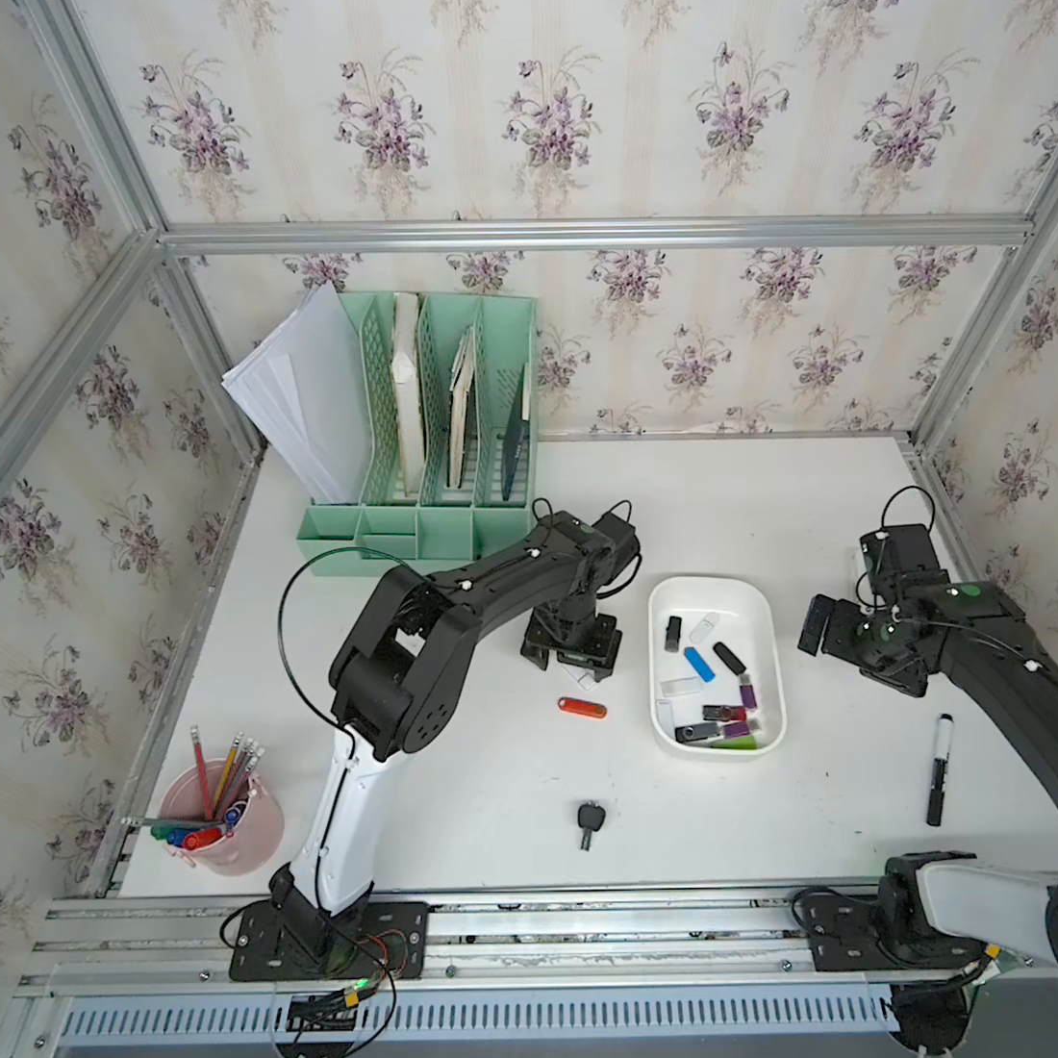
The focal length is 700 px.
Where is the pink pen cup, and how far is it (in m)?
(186, 808), 0.771 m
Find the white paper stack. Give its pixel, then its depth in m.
(303, 385), 0.965 m
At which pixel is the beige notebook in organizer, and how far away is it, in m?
(461, 423), 1.044 m
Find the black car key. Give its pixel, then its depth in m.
(590, 817), 0.798 m
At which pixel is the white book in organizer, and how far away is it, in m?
(405, 367), 0.941 m
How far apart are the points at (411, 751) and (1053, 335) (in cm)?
99.6
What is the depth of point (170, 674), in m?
1.00
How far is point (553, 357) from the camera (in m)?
1.16
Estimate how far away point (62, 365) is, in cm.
75.7
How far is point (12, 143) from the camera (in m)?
0.73
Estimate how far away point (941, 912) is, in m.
0.62
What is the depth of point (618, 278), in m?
1.06
